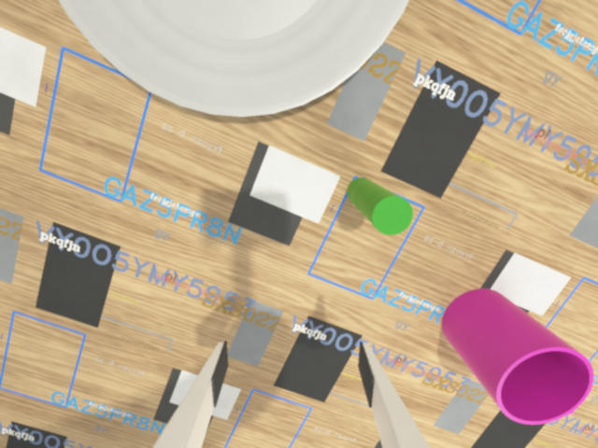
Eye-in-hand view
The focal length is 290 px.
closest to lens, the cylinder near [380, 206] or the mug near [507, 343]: the cylinder
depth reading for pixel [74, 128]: 24 centimeters
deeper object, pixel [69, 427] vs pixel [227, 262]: pixel [69, 427]
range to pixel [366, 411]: 33 centimeters
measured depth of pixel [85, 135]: 24 centimeters
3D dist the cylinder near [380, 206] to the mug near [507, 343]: 16 centimeters
